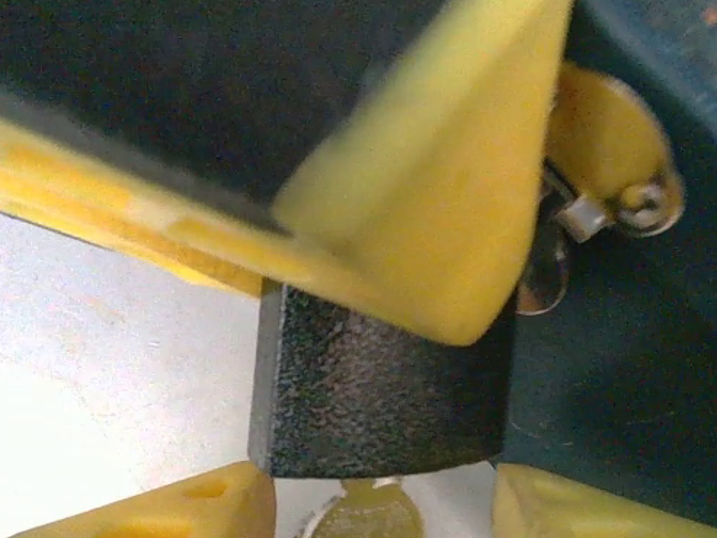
The distance between the camera and the point at <489, 394> comes out to 7 centimetres.
The camera depth at the point at <659, 85> is 6 centimetres.
The vector from the point at <698, 458> to the point at <519, 7> has a length of 8 centimetres.
From the viewpoint of this photo, the point at <698, 458> is 9 centimetres away.
The point at <489, 394> lies at a distance from the point at <233, 495> of about 4 centimetres.
